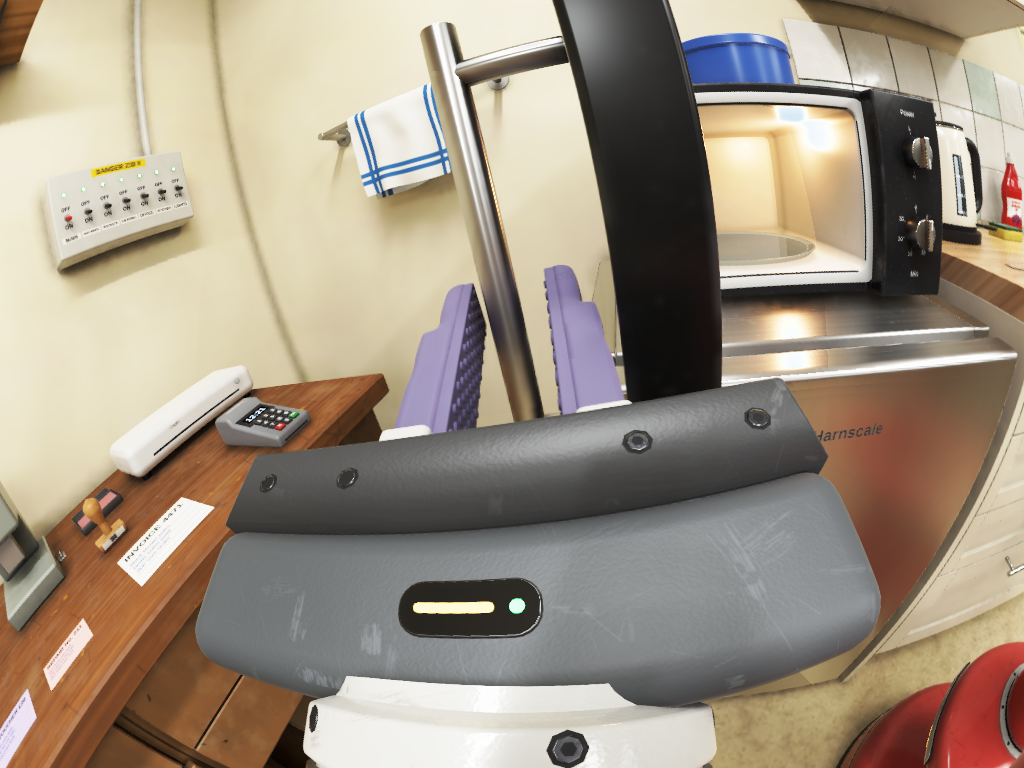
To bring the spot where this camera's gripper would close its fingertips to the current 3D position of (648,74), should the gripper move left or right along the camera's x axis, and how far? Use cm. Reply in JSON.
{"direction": "right", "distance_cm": 3.1}

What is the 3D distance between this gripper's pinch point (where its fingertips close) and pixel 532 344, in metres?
0.846

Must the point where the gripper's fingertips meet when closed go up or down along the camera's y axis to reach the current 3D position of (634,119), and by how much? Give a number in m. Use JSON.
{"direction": "up", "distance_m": 0.030}

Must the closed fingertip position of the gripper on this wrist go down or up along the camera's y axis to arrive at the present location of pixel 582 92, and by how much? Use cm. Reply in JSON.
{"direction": "up", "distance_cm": 3.7}

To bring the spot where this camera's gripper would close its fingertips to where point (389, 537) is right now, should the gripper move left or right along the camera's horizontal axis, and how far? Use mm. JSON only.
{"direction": "left", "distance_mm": 20}

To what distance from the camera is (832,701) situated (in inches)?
19.69

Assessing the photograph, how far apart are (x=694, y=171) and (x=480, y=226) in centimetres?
6.5

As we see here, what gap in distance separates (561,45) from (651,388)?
4.12 inches

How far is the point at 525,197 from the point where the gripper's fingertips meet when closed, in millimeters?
775

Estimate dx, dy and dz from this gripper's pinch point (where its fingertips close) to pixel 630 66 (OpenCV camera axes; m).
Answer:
(0.027, -0.042, -0.078)

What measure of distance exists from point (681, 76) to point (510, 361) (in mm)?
103

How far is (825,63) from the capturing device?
1.564 feet

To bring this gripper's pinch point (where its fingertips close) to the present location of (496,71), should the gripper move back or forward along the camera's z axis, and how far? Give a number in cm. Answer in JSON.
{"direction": "back", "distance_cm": 5.4}

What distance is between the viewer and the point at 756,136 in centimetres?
53.5

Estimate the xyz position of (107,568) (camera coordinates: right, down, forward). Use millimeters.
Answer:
(-543, 247, 300)

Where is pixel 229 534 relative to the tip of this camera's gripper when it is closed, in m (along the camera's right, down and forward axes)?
(-0.327, 0.206, 0.213)

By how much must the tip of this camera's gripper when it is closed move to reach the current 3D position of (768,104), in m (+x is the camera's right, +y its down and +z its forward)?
(0.286, -0.280, 0.159)

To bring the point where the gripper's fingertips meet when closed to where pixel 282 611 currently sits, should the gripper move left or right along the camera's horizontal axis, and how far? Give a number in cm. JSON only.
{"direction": "left", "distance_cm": 3.6}

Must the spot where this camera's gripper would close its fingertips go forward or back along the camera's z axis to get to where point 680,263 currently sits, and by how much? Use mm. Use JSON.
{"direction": "back", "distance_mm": 58}

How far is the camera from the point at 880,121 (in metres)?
0.243
